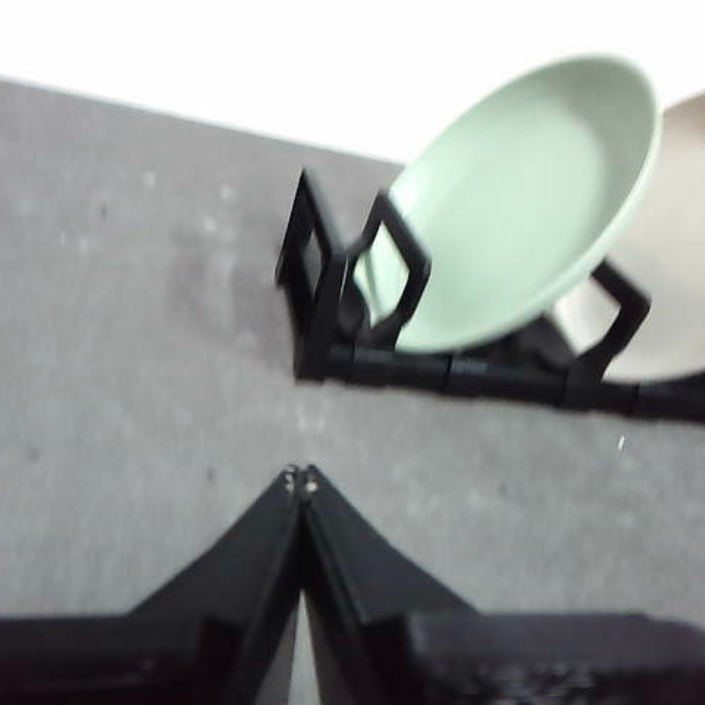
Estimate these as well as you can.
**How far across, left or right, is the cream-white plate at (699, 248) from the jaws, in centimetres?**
Right by 24.5 cm.

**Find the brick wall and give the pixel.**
No brick wall in view.

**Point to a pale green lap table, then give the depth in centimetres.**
Can't see any pale green lap table.

